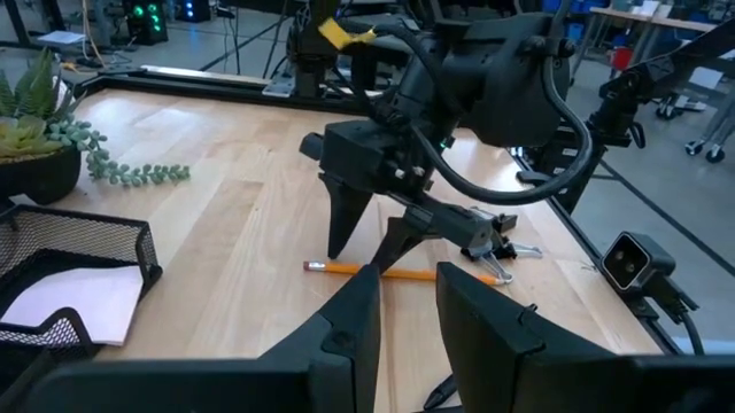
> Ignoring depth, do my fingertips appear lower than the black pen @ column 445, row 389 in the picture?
no
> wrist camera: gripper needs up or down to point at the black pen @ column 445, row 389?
down
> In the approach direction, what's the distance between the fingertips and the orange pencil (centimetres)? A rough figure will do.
around 21cm
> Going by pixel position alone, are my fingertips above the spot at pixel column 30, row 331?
yes
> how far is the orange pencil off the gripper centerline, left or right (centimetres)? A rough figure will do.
left: 6cm
